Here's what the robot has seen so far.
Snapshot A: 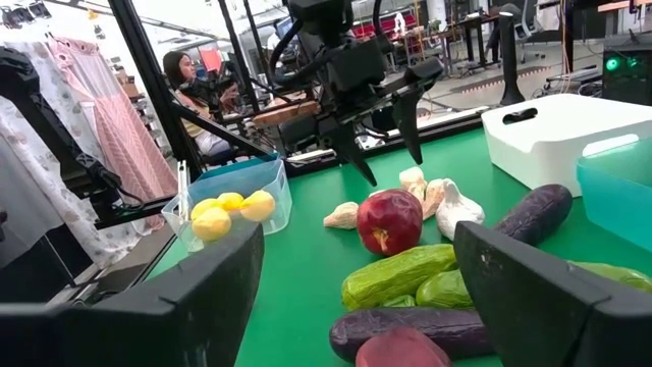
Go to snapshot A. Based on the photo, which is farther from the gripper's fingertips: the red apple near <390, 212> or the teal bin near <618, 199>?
teal bin

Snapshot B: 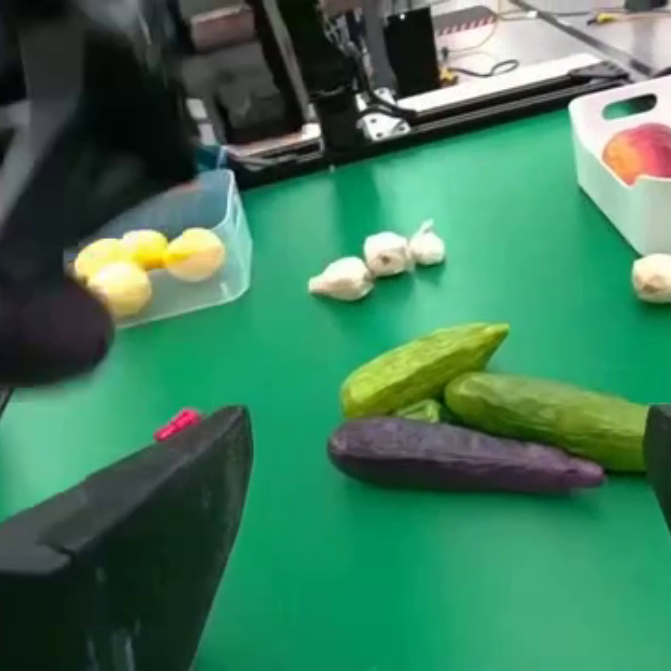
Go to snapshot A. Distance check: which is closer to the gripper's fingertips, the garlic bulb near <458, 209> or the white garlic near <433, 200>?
garlic bulb

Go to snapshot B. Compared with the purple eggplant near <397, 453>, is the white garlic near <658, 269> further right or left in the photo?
right

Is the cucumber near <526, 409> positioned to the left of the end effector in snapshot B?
No.

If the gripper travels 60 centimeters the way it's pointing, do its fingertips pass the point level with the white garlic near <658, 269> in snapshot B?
Yes.

